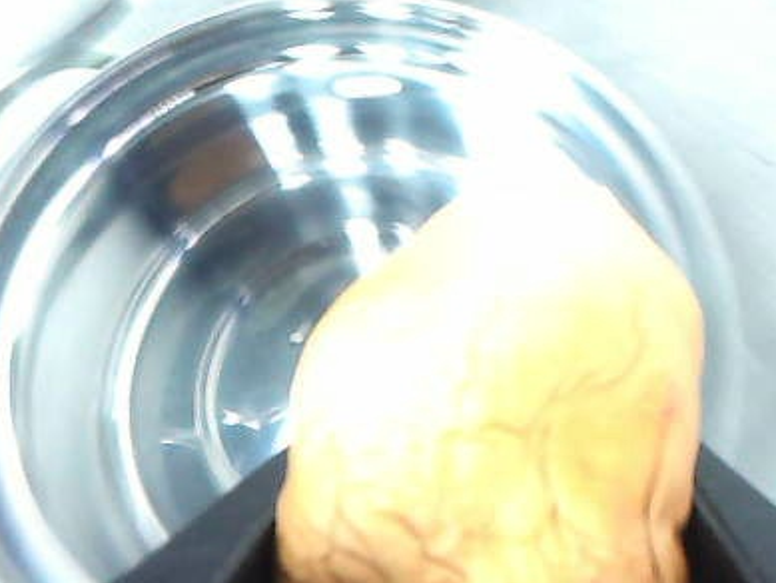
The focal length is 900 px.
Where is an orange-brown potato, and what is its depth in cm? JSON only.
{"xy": [483, 512], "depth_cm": 8.8}
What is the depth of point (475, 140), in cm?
33.2
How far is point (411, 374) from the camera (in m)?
0.093
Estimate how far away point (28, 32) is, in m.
0.460
